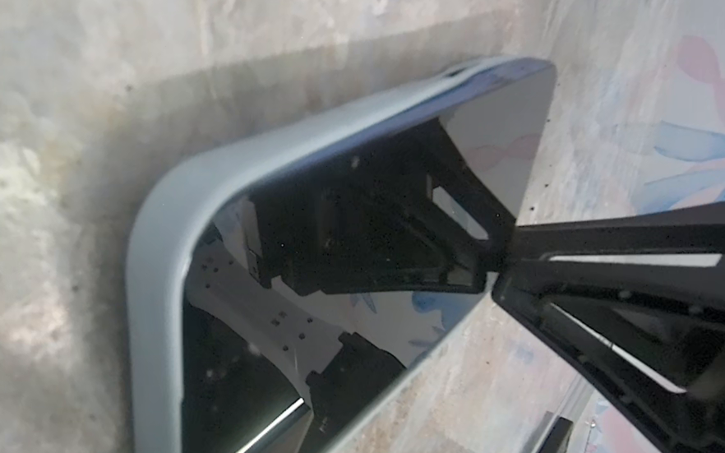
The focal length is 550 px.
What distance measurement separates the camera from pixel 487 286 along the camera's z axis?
0.19 metres

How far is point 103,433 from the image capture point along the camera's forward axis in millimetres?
80

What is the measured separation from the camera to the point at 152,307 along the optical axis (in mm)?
72

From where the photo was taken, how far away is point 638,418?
196 mm

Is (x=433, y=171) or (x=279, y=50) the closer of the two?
(x=279, y=50)

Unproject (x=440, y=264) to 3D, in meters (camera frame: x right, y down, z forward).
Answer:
(0.017, 0.009, 0.152)

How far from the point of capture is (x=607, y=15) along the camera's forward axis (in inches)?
11.97

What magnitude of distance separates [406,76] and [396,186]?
35mm

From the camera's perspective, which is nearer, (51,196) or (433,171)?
(51,196)

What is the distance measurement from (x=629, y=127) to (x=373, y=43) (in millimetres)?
357

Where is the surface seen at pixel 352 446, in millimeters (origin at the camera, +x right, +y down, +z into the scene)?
(-5, 61, 169)

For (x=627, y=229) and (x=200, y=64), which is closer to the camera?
(x=200, y=64)

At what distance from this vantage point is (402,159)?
11.8cm

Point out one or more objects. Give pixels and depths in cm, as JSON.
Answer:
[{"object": "pale grey phone case", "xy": [152, 325], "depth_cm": 7.3}]

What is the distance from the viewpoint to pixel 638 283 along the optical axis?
179 mm

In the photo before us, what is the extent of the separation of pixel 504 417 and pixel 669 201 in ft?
1.30

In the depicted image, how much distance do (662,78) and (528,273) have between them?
0.37 meters

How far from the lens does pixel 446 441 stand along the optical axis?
254 mm
